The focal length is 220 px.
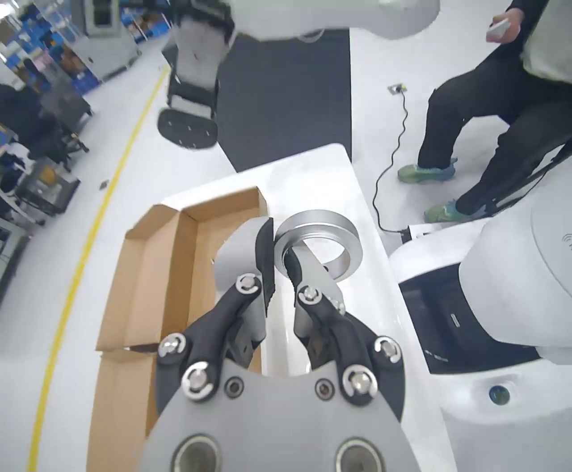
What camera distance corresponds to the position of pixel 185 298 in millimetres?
479

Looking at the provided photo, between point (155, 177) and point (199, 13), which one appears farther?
point (155, 177)

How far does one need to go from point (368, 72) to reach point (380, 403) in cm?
251.9

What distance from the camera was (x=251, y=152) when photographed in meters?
1.27

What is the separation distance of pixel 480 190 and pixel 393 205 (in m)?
0.41

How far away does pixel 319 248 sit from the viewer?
1.446 ft

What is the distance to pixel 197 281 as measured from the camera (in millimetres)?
507

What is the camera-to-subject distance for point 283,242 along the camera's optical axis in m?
0.12

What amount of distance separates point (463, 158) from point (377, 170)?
48.8cm

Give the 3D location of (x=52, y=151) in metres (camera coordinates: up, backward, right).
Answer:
(1.141, -2.569, -2.957)

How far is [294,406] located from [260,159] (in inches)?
54.43

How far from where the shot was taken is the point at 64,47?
3.98 meters

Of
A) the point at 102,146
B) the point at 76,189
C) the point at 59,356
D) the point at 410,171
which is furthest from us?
the point at 102,146

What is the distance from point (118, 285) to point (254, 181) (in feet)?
1.56

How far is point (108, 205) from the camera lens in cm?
204.4

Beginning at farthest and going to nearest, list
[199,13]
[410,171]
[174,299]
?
[410,171]
[174,299]
[199,13]

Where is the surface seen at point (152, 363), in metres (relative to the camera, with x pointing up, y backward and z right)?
(-0.229, -0.380, -0.232)

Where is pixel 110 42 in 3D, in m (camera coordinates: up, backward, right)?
(3.972, -3.894, -3.419)

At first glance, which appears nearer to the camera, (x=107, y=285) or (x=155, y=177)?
(x=107, y=285)

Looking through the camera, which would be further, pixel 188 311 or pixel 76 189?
pixel 76 189

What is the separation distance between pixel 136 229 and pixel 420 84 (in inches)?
87.12

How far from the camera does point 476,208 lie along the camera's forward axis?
0.88m

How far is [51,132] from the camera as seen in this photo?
257.4 cm
